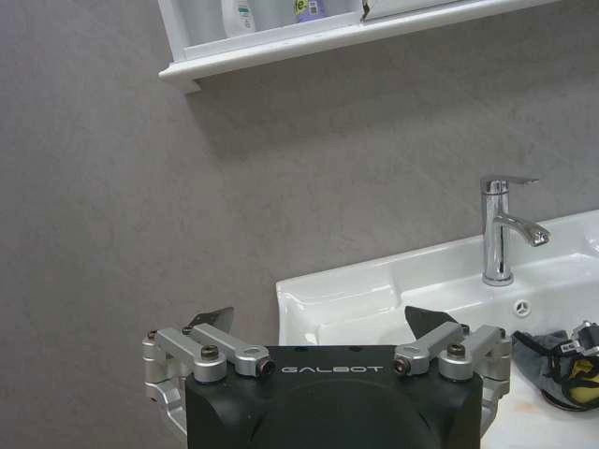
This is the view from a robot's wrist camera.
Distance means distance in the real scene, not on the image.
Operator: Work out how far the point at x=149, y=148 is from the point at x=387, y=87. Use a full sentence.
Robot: The distance from the point at x=149, y=148 to the point at x=387, y=87 is 428 mm.
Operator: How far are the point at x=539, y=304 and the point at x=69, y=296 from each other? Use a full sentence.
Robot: A straight line from the point at x=539, y=304 to the point at x=69, y=296 would be 837 mm long.
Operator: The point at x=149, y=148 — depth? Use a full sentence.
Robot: From the viewpoint of this photo, the point at x=149, y=148 is 641 mm away.
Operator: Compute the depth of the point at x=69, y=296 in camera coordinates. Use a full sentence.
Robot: The range from the camera to the point at x=69, y=296 is 692 mm.
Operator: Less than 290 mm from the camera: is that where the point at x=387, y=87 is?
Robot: no
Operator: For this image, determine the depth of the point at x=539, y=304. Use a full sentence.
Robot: The estimated depth of the point at x=539, y=304 from the camera is 609 mm.
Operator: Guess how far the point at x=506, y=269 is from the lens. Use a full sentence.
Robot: From the viewpoint of this photo, the point at x=506, y=269 is 646 mm away.
